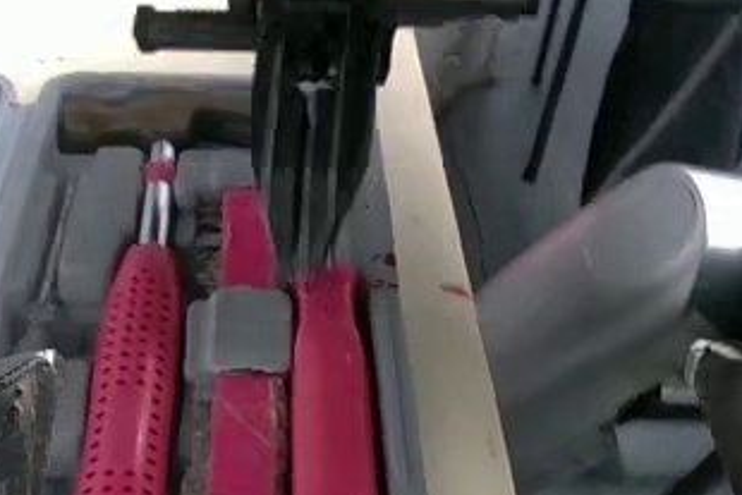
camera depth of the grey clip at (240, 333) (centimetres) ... 25
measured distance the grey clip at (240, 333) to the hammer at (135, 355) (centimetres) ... 3
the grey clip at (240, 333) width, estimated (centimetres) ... 3
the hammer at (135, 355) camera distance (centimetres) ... 24
